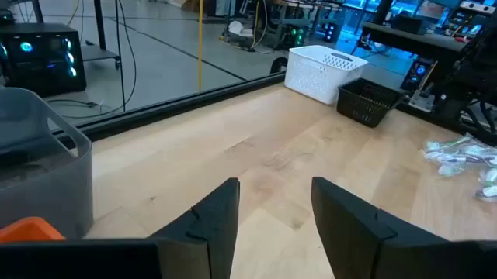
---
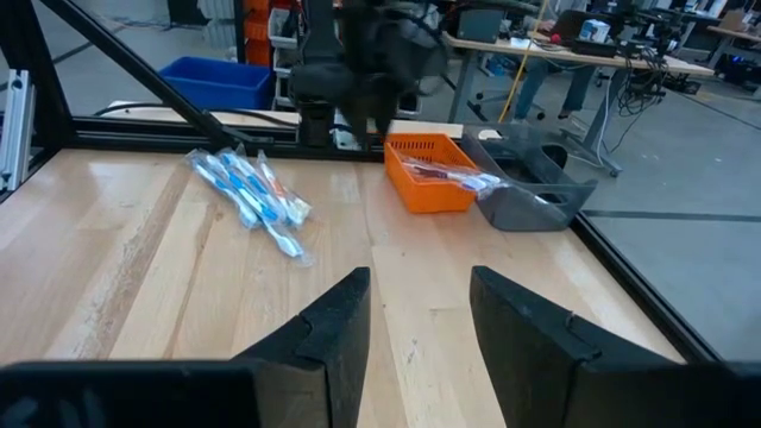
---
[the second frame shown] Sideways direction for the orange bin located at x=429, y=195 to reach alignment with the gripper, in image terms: left.
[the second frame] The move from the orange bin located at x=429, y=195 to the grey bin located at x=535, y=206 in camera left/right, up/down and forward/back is 14 cm to the right, 1 cm down and 0 cm back.
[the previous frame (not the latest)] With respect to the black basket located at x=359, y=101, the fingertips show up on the left side of the frame.
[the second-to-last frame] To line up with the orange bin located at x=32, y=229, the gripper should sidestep left.
